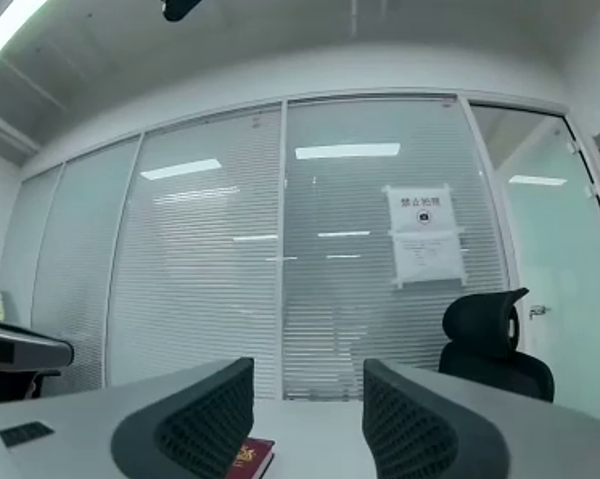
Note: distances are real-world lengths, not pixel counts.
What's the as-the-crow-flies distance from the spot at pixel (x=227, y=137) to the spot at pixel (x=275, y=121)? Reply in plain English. The straight-line distance between the spot at pixel (x=227, y=137) and the spot at pixel (x=275, y=121) is 12 inches.
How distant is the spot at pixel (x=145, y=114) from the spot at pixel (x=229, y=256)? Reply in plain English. Straight-line distance, the spot at pixel (x=229, y=256) to the spot at pixel (x=145, y=114): 57 inches.
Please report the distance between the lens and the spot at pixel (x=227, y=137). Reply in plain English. Looking through the camera, the spot at pixel (x=227, y=137) is about 55 inches away.
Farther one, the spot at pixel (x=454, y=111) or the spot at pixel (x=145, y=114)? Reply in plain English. Of the spot at pixel (x=454, y=111) and the spot at pixel (x=145, y=114), the camera is farther from the spot at pixel (x=145, y=114).
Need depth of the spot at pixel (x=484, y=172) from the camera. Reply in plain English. The distance from the camera to the spot at pixel (x=484, y=172) is 41 inches.
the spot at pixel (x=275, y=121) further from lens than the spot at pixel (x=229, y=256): yes
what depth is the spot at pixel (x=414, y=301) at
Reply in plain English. The camera is separated from the spot at pixel (x=414, y=301) by 38 inches.
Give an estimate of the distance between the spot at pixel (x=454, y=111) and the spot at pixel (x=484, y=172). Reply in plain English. The spot at pixel (x=454, y=111) and the spot at pixel (x=484, y=172) sit about 17 inches from each other.
